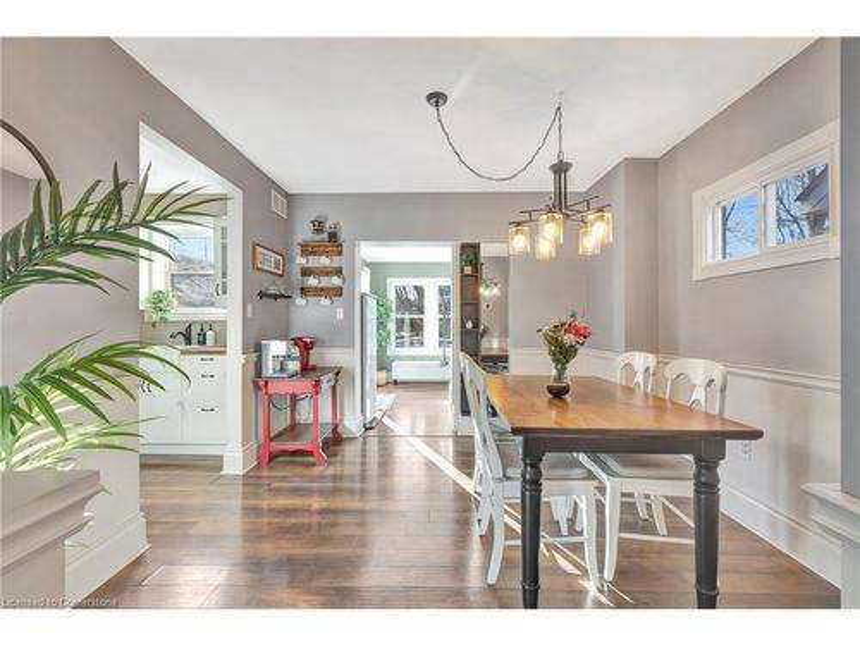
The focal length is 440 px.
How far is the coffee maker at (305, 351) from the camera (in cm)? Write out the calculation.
Edge pixels: (301, 336), (310, 370)
Real size: about 33.5 cm
Size in pixels = sqrt((310 - 301)^2 + (370 - 336)^2) = 35 px
Depth = focal length * real size / size in pixels = 440 * 33.5 / 35 = 421.1 cm
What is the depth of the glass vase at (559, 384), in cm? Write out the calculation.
Edge pixels: (558, 364), (558, 399)
Real size: about 17.6 cm
Size in pixels = 399 - 364 = 35 px
Depth = focal length * real size / size in pixels = 440 * 17.6 / 35 = 221.3 cm
